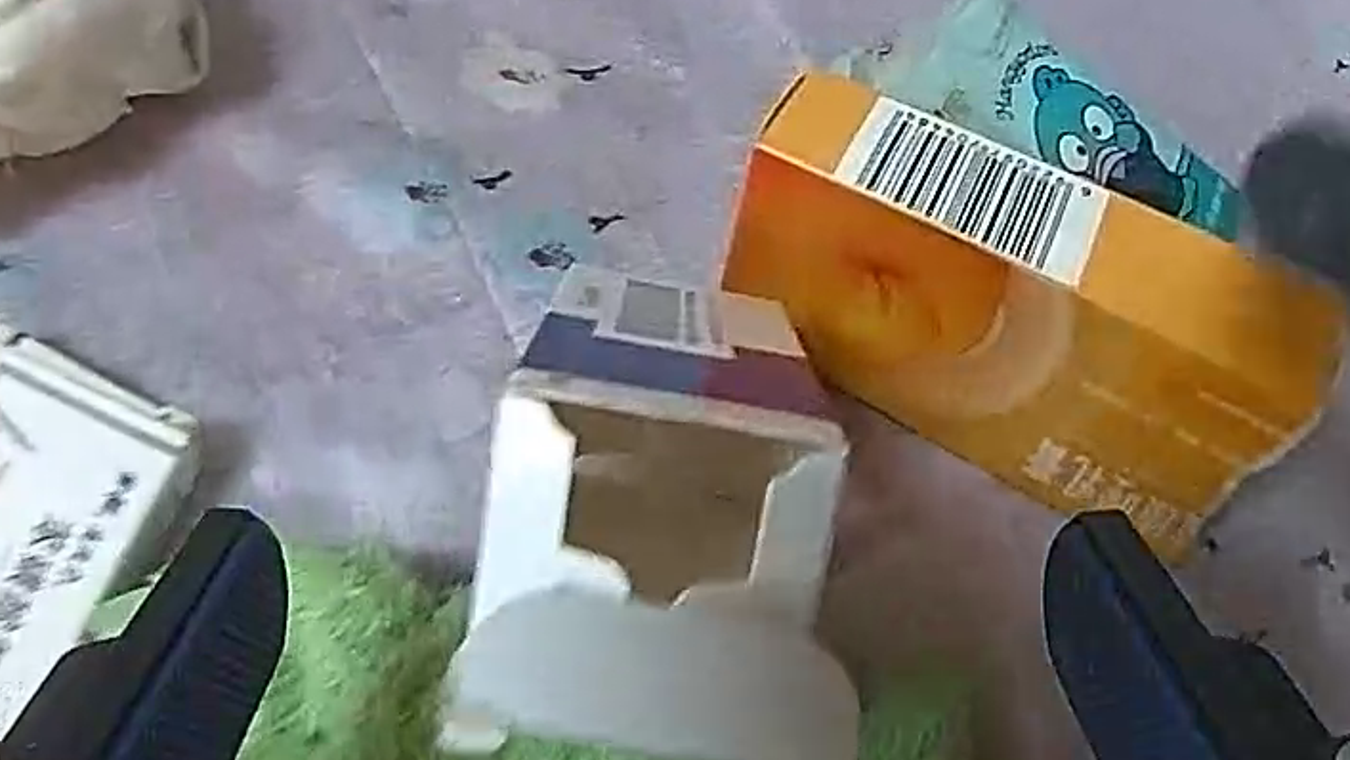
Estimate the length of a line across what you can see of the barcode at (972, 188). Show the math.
True span: about 4.2 cm
Opposite edges: (855, 138), (1092, 239)
Span in pixels = sqrt((1092 - 855)^2 + (239 - 138)^2) = 258 px
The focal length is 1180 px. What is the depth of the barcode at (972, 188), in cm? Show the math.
Distance = focal length * true span / span in pixels = 1180 * 4.2 / 258 = 19.2 cm
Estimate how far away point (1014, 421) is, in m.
0.193
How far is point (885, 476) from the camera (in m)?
0.201
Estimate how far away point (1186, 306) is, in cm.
17.2
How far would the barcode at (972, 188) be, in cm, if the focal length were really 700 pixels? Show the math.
Distance = focal length * true span / span in pixels = 700 * 4.2 / 258 = 11.4 cm
